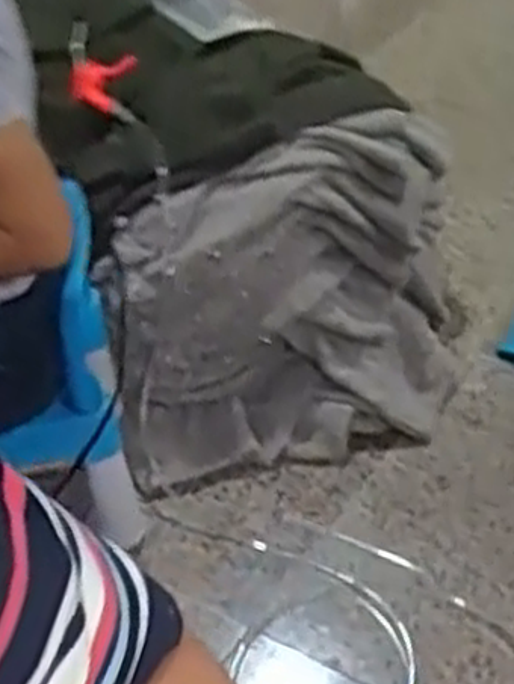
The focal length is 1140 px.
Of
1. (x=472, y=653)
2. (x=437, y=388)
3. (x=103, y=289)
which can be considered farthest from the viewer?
(x=437, y=388)

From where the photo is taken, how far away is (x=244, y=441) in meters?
1.508

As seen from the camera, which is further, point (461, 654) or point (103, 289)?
point (103, 289)

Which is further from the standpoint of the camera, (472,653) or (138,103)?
(138,103)

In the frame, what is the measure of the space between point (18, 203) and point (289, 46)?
0.700 meters

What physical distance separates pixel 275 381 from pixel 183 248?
0.209m

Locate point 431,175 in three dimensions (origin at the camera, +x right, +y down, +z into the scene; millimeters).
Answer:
(241, -228, 1596)

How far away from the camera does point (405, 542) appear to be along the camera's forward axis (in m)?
1.422

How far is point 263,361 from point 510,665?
50.1 centimetres

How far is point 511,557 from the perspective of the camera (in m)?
1.367

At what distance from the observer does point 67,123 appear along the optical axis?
1646mm

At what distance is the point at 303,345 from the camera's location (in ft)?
4.957

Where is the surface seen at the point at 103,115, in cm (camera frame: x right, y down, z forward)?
(-20.8, -30.7, 161.7)

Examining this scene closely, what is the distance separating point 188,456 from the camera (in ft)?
5.030

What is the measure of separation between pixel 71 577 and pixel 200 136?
49.16 inches

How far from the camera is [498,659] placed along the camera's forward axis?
1289mm

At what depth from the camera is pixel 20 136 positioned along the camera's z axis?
1017 millimetres

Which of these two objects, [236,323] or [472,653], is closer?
[472,653]

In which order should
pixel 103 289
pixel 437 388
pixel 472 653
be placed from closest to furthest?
pixel 472 653
pixel 103 289
pixel 437 388

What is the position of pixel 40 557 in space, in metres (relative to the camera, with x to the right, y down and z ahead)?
(-0.063, 0.063, 0.331)

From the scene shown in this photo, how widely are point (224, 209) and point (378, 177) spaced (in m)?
0.211

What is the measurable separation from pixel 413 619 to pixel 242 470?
0.321m

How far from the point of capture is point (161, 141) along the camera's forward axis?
154.6 centimetres
